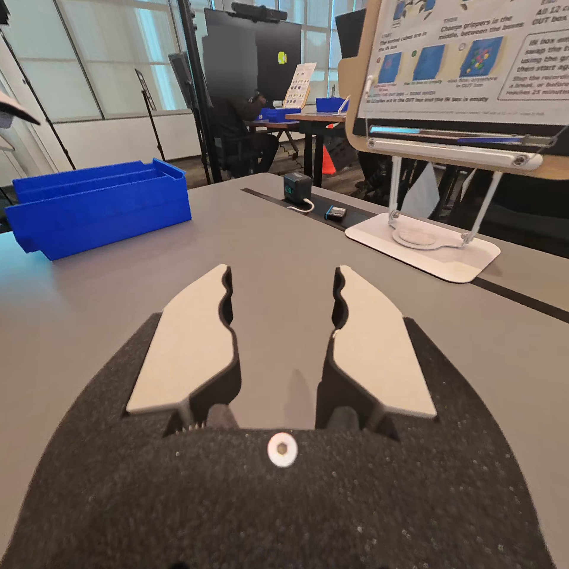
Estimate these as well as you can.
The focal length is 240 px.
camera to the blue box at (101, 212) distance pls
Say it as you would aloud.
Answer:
Seventeen inches
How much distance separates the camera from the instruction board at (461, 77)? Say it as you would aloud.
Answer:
Eleven inches
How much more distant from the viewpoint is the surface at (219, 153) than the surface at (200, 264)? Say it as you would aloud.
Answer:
Seventy-nine inches
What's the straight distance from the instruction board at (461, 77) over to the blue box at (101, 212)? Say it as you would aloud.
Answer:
Twenty-three inches
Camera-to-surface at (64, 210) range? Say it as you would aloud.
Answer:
Fifteen inches
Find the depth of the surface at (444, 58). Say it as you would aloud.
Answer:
Eleven inches
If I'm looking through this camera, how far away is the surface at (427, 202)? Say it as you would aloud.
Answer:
Fifty-seven inches
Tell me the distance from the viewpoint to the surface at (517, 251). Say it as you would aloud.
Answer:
Sixteen inches
